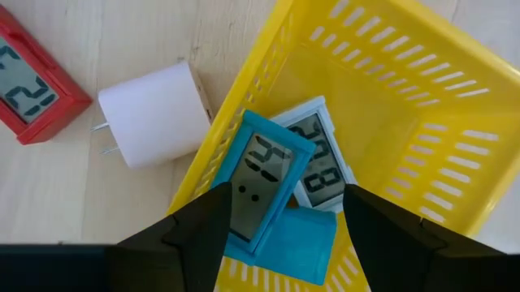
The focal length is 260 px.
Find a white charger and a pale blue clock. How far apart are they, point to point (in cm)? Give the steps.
White charger: pixel (154, 113), depth ≈ 11.7 cm
Pale blue clock: pixel (320, 165), depth ≈ 13.7 cm
Offset in the image plane ≈ 8.2 cm
Depth offset = 13.7 − 11.7 = 2.0 cm
Distance = √(offset in the image plane² + depth offset²) = √(8.2² + 2.0²) = 8.4 cm
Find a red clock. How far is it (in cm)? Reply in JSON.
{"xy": [33, 89], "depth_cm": 12.5}
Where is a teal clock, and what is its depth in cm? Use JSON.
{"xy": [260, 182], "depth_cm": 11.8}
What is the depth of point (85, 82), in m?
0.138
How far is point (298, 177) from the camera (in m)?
0.115
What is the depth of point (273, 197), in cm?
11.9
